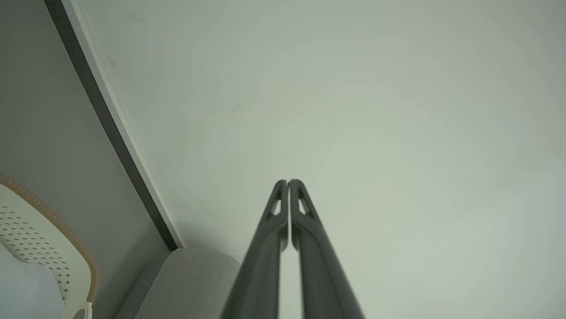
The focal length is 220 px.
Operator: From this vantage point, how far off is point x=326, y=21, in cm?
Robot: Close to 44.0 centimetres.
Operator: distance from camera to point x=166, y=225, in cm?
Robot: Roughly 76.1 centimetres.
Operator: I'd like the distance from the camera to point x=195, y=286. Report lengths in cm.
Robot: Maybe 59.9 centimetres.
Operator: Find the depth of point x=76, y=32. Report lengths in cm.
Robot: About 44.4 centimetres.
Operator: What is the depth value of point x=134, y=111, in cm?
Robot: It's about 55.3 centimetres away.
